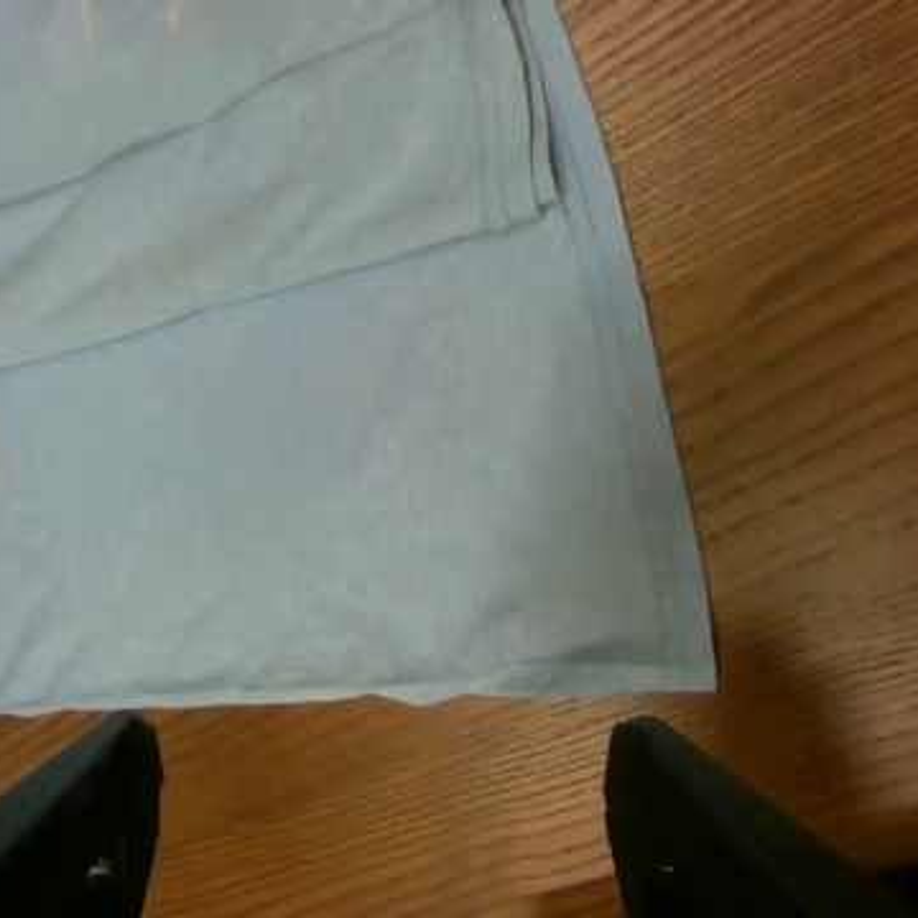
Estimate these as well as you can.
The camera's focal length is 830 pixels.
- How far across, left or right, is the pale blue cloth at (322, 495) from the jaws?
- Left: 2.2 cm
- What forward advance puts the fingertips level with the pale blue cloth at (322, 495)?
- 18.7 cm
